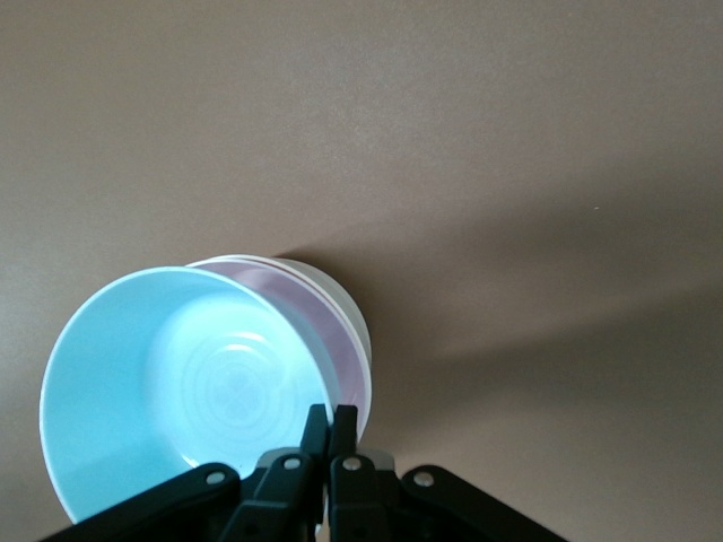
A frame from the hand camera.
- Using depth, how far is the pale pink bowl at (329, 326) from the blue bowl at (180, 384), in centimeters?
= 7.3
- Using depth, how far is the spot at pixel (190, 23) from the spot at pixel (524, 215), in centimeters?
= 19.5
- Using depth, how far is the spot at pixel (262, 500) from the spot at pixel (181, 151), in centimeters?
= 20.2
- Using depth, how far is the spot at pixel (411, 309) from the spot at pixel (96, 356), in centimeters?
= 14.3
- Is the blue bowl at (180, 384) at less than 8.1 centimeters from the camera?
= No
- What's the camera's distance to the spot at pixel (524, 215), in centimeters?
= 20.2
